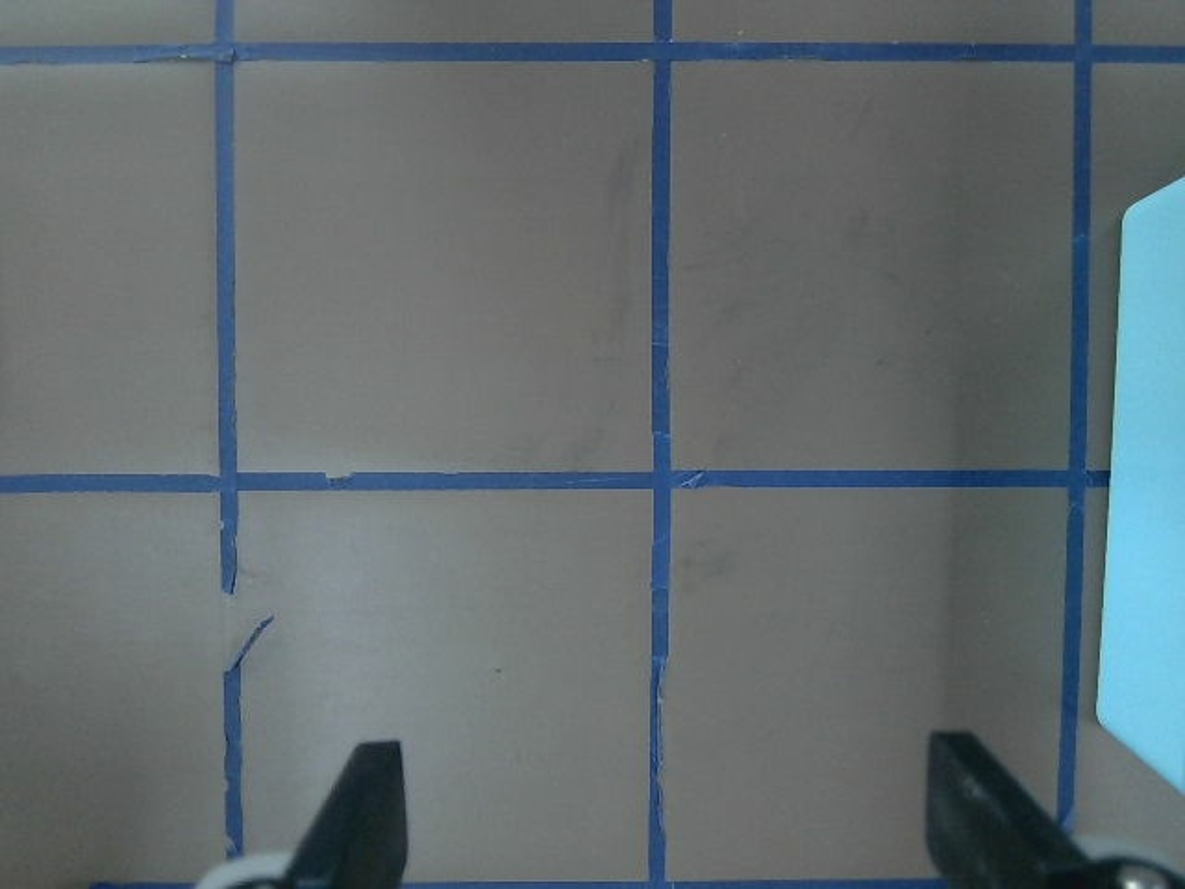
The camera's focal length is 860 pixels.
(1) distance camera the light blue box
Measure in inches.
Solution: Maybe 17.8 in.
